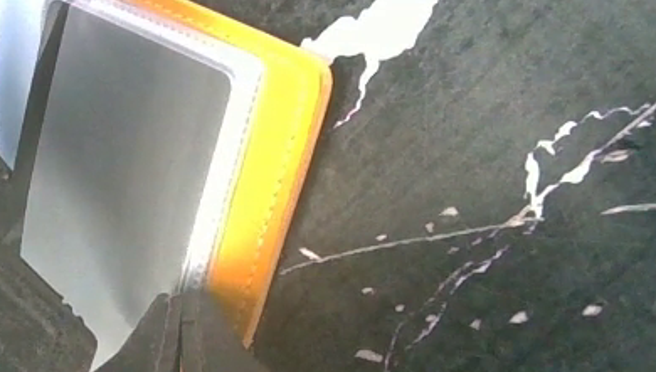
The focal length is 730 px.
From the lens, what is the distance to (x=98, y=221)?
158mm

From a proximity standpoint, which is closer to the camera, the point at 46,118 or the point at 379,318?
the point at 379,318

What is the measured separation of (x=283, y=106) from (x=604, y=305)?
6.0 cm

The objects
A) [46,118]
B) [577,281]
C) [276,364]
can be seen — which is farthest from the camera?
[46,118]

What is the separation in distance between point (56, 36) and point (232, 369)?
0.100m

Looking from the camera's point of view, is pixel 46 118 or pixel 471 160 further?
pixel 46 118

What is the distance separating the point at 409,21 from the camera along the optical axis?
127 mm

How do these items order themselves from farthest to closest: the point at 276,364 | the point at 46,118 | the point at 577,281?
1. the point at 46,118
2. the point at 276,364
3. the point at 577,281

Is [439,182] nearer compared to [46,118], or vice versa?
[439,182]

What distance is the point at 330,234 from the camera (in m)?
0.137

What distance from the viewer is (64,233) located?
16.4 centimetres

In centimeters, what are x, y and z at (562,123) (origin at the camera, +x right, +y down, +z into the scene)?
(3.4, -0.9, 11.6)

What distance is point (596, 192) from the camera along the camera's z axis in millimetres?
114

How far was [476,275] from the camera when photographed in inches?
4.85

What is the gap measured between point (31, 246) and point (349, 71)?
0.302ft

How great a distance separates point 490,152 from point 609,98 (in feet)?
0.060

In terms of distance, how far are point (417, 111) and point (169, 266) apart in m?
0.059

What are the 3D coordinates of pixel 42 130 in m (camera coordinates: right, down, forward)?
(-0.068, -0.013, 0.166)

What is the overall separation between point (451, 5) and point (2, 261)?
0.083 m

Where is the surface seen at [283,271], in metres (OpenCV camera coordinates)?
(-0.009, 0.017, 0.142)

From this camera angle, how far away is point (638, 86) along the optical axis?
0.111 metres

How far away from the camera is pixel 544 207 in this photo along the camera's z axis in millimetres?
118

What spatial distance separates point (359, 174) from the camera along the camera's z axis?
13.3 centimetres
